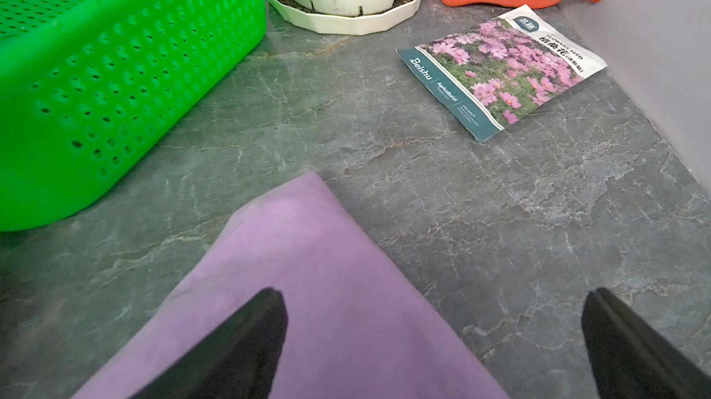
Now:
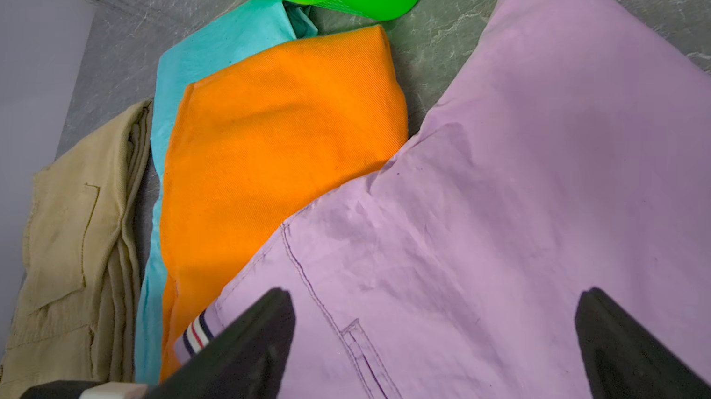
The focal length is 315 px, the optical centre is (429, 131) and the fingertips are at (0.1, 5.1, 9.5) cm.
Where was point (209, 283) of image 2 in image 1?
out of view
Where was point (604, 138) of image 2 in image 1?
out of view
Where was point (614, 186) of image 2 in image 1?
out of view
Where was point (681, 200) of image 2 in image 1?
out of view
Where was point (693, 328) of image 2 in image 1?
out of view
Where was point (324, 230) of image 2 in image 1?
out of view
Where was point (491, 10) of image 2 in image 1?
[223, 234]
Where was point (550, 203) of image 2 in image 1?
out of view
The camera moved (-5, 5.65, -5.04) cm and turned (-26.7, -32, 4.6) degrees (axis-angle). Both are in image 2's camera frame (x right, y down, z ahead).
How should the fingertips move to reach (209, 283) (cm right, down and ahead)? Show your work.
In image 1: out of view, so can't triangulate
Estimated depth ≈ 26.2 cm
Right of the camera ≈ -18.4 cm
Down from the camera ≈ 11.8 cm
Offset = (right, down, depth) - fingertips = (-18.4, 11.8, 26.2) - (0.1, 5.1, 9.5) = (-18.5, 6.7, 16.7) cm
Would closing now pinch that exact spot? no
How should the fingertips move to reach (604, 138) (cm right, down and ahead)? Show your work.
In image 1: out of view, so can't triangulate
Estimated depth ≈ 18.6 cm
Right of the camera = (x - centre x) × depth / focal length = (604 - 429) × 18.6 / 315 = 10.3 cm
Down from the camera = (y - centre y) × depth / focal length = (138 - 131) × 18.6 / 315 = 0.4 cm
Offset = (right, down, depth) - fingertips = (10.3, 0.4, 18.6) - (0.1, 5.1, 9.5) = (10.2, -4.7, 9.1) cm
Would closing now pinch that exact spot? no
